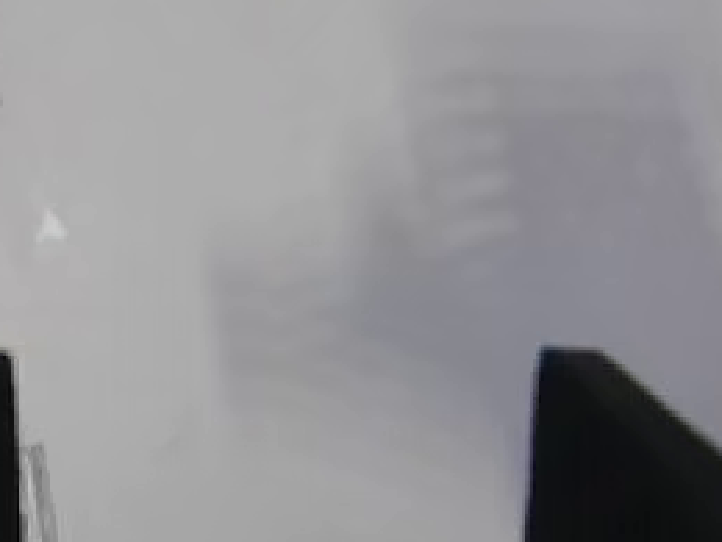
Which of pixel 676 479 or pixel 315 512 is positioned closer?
pixel 676 479

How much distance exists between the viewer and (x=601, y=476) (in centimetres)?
10.2

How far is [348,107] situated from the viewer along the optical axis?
35.4cm

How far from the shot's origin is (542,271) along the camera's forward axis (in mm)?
362

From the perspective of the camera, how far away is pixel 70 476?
34.8 cm

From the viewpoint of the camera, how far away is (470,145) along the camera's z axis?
0.359 meters

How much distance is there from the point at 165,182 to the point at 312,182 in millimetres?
39

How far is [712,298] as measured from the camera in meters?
0.368

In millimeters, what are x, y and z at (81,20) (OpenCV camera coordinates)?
(-73, -65, 345)

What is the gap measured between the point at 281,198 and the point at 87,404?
0.073 meters

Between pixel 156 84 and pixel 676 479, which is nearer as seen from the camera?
pixel 676 479

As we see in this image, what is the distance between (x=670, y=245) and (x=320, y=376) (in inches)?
3.90

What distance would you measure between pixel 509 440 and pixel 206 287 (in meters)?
0.089

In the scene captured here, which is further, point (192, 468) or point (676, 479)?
point (192, 468)

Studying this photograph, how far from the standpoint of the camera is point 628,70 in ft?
1.192

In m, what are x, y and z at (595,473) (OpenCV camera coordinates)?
(0.017, 0.015, 0.103)

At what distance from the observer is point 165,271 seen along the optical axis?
0.350 meters

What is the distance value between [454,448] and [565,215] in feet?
0.223

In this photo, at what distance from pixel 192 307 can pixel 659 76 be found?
0.138 m

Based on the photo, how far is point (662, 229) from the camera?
1.200 feet

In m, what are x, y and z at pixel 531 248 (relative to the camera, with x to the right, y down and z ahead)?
(0.045, -0.006, 0.362)
